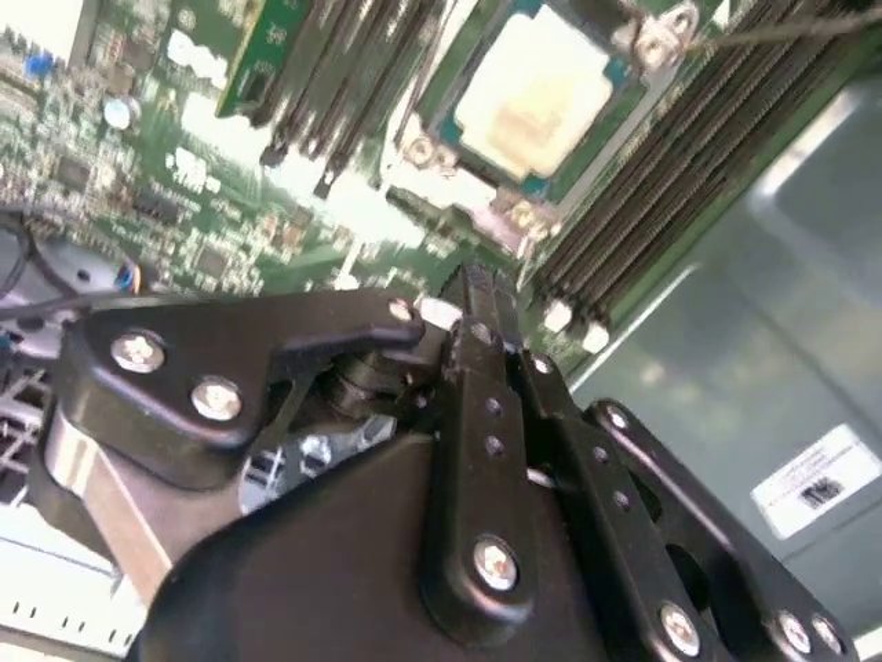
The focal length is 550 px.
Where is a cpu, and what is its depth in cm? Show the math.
Location: (531, 90)
Opposite edges: (482, 60), (586, 130)
Size in the image = sqrt((586 - 482)**2 + (130 - 60)**2) = 125 px
True size ~ 4.3 cm
Distance = focal length * true size / size in the image = 550 * 4.3 / 125 = 18.9 cm
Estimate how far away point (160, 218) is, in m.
0.215
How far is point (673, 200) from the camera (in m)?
0.210
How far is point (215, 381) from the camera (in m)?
0.072
